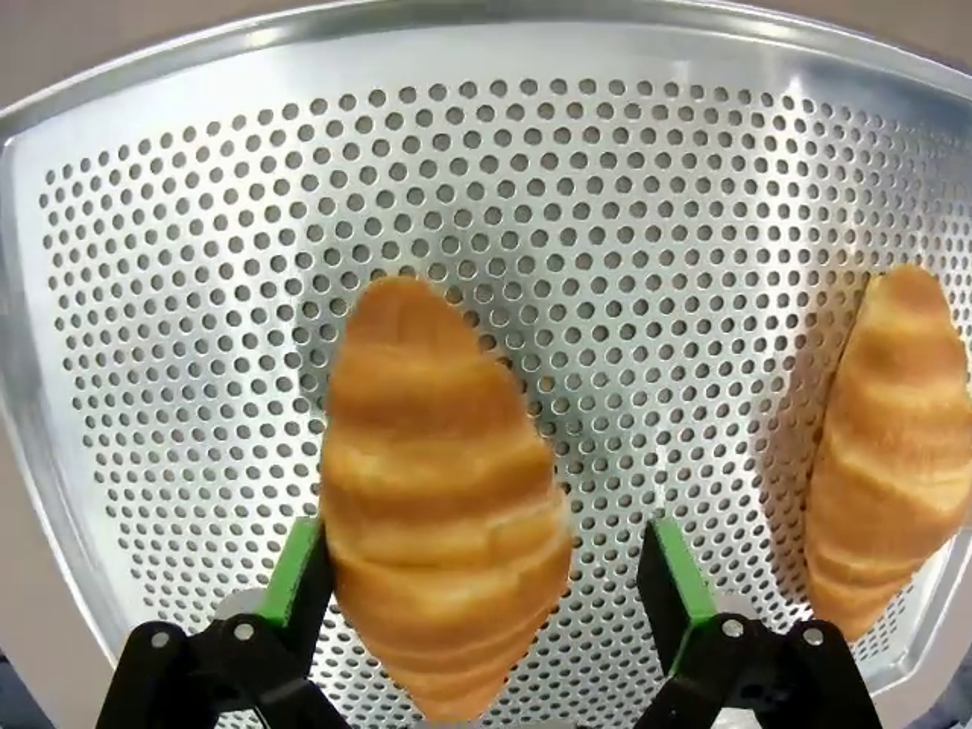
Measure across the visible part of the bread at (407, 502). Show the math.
Actual size: about 5.8 cm
Endpoints: (323, 518), (552, 476)
Size in the image = sqrt((552 - 323)^2 + (518 - 476)^2) = 233 px
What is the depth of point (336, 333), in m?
0.151
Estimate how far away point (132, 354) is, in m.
0.147
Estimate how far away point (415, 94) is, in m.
0.133
